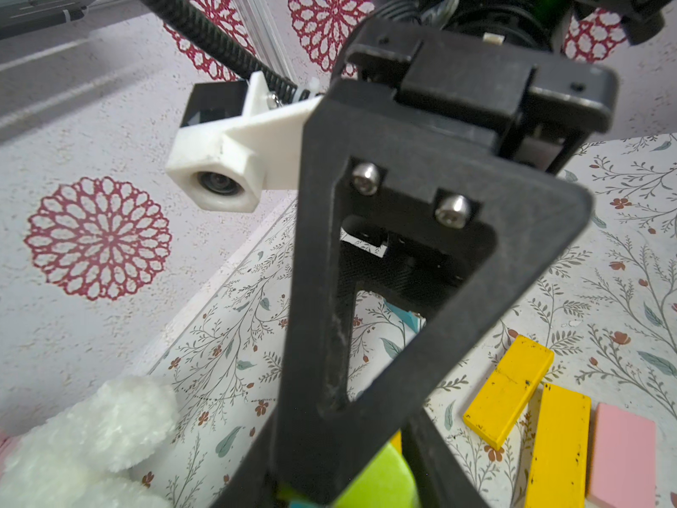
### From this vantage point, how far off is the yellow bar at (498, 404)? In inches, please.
9.2 in

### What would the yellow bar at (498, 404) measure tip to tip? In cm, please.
9.3 cm

